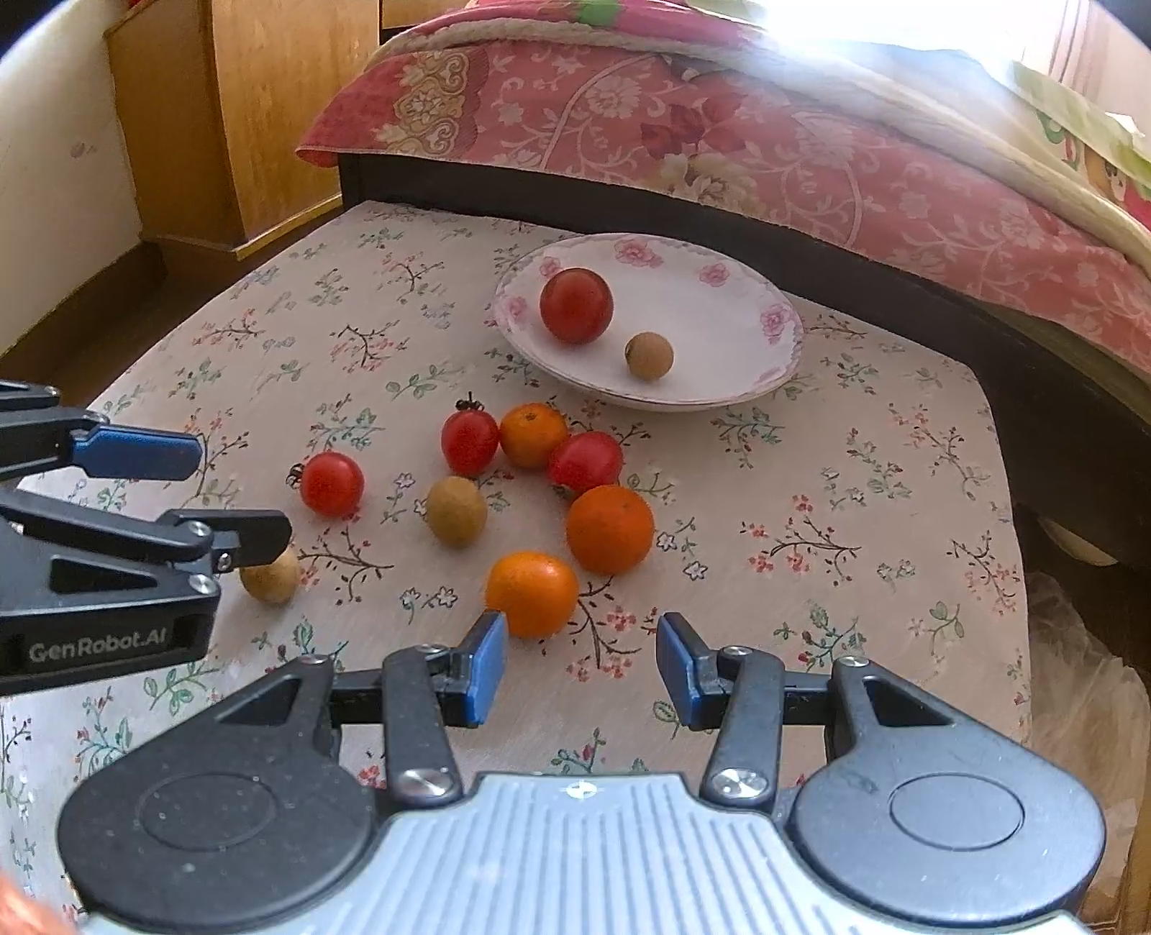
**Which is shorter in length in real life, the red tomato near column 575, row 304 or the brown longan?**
brown longan

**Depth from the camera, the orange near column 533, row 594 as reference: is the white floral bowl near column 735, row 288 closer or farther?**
farther

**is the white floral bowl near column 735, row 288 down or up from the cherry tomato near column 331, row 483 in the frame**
up

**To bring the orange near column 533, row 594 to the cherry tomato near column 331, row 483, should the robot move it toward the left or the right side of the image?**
left

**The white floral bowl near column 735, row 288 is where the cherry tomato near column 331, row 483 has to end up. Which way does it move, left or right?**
right

